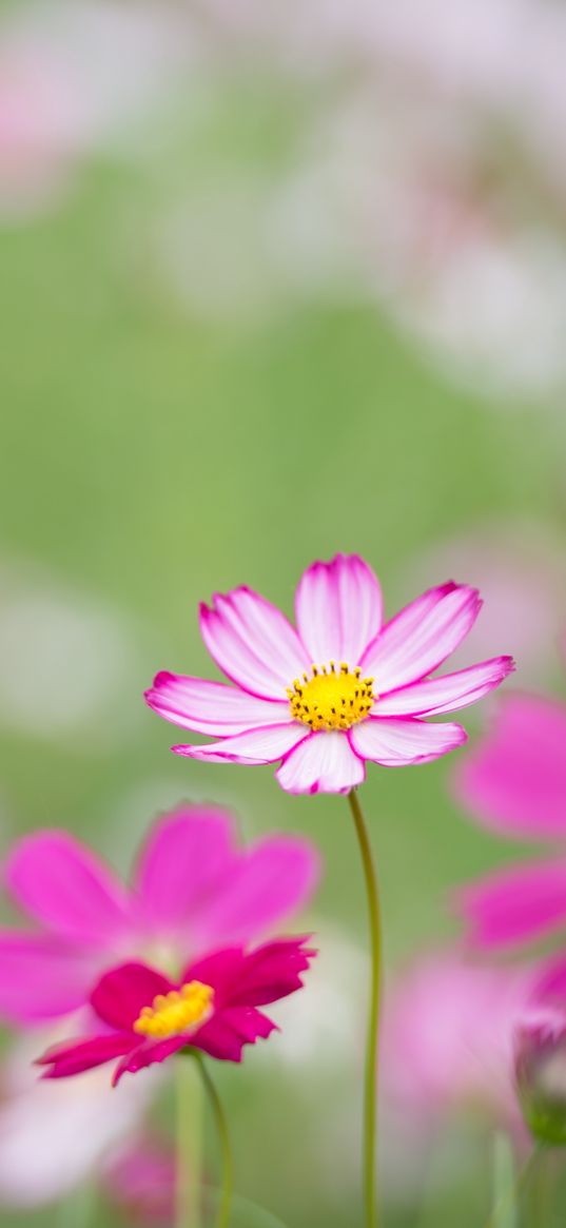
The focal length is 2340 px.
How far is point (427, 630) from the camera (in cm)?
44.5
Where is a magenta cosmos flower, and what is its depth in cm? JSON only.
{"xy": [329, 679], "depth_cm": 45.3}
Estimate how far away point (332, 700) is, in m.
0.443
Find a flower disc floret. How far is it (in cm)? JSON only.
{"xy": [332, 698], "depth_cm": 44.4}
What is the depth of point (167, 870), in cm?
50.7
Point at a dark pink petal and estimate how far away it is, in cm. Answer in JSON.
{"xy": [211, 705], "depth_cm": 44.6}
